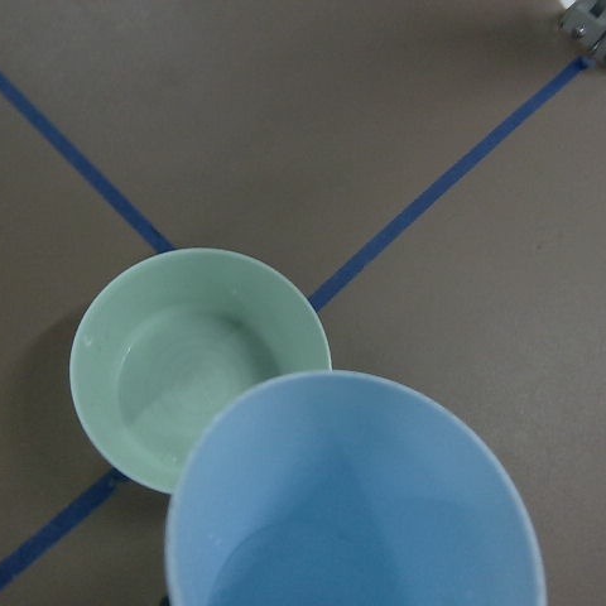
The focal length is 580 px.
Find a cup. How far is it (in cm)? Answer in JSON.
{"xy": [195, 325], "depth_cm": 31.0}
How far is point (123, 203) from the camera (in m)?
0.337
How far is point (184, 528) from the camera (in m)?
0.119
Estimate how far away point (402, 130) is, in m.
0.391
